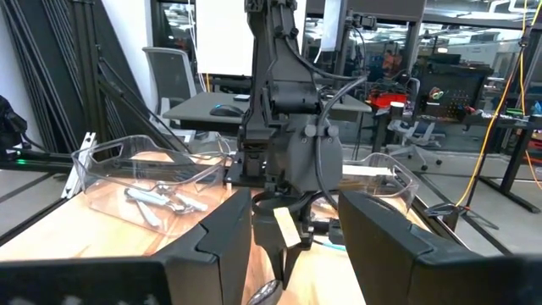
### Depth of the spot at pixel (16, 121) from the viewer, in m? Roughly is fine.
0.65 m

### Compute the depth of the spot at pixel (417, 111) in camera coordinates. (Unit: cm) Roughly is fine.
215 cm

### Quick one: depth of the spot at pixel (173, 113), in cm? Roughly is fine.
104 cm

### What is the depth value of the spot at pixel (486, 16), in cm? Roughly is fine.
322 cm

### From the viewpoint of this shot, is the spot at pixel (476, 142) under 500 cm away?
Yes

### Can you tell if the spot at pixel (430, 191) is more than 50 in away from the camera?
Yes

